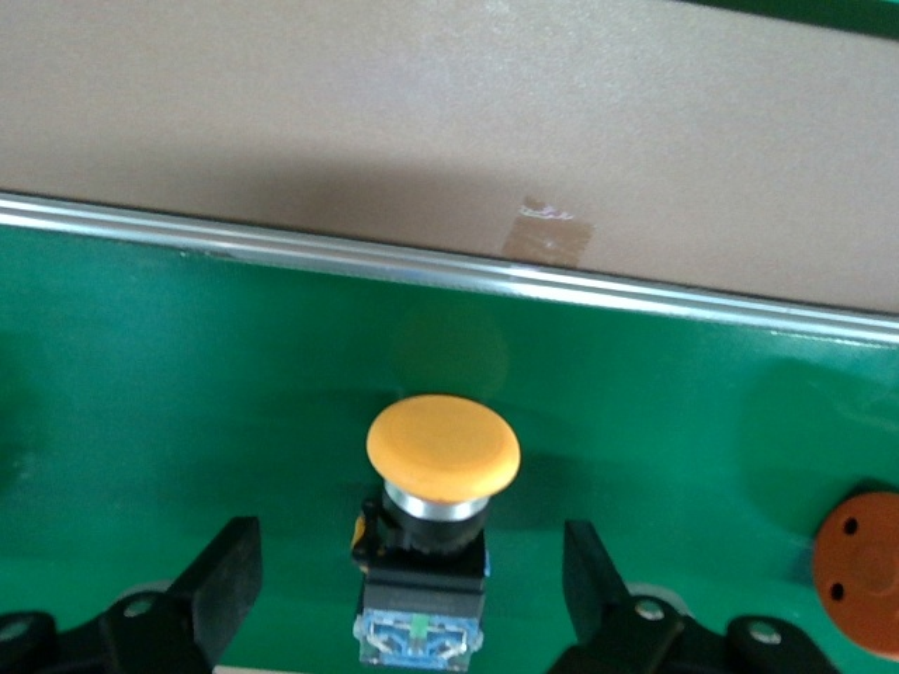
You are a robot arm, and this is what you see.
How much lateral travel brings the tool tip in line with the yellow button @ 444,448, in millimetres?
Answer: right 8
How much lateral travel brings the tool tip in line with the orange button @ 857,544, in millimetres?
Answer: right 135
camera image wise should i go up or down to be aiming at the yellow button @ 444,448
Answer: up
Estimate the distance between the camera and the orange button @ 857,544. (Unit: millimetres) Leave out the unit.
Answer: 166
